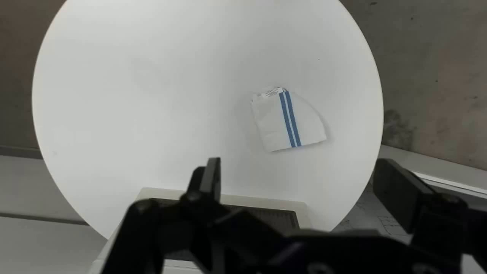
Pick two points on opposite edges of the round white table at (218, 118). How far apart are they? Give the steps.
Physical span: about 89.4 cm
Edge pixels: (33, 118), (382, 118)
Span in the image = 382 - 33 = 349 px
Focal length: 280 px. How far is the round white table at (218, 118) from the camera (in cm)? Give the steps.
Depth = focal length * physical span / span in the image = 280 * 89.4 / 349 = 71.7 cm
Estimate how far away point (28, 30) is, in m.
1.50
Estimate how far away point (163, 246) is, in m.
0.11
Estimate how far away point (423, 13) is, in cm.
129.0
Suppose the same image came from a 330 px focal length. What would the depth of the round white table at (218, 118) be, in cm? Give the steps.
Depth = focal length * physical span / span in the image = 330 * 89.4 / 349 = 84.5 cm
